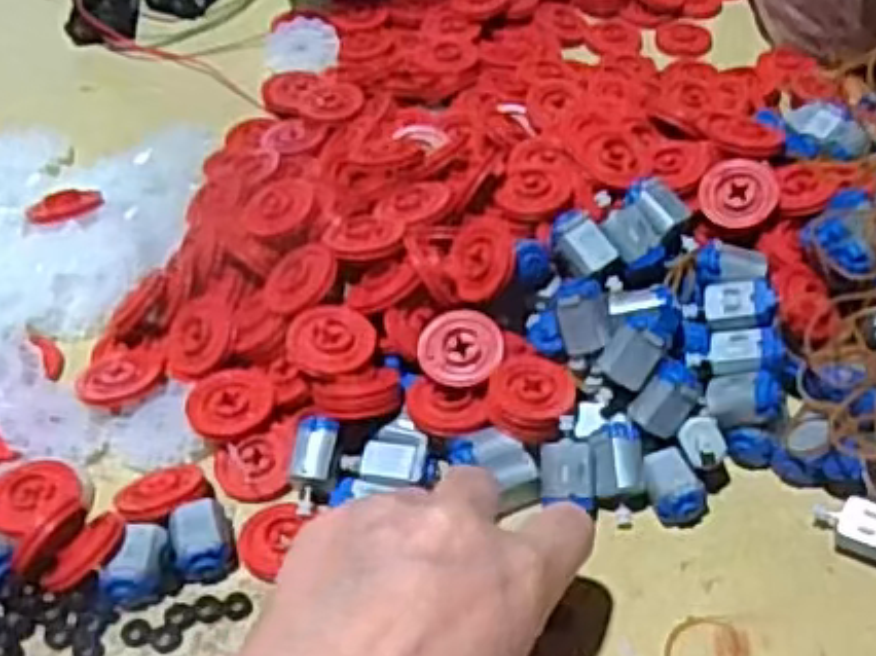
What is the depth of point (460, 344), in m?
0.442
